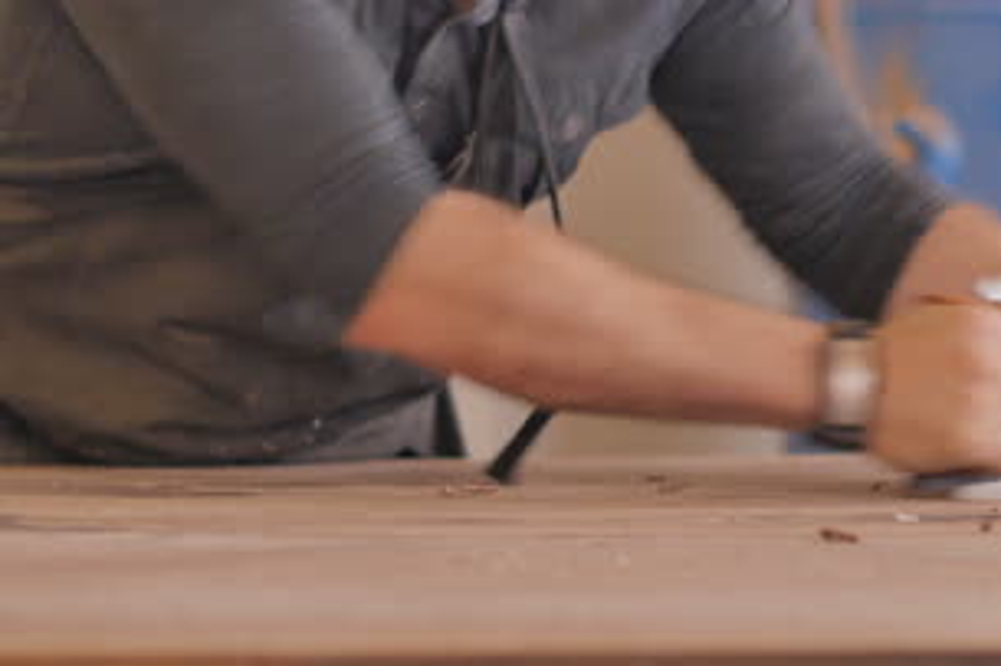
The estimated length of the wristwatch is 0.06m.
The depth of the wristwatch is 1.37m.
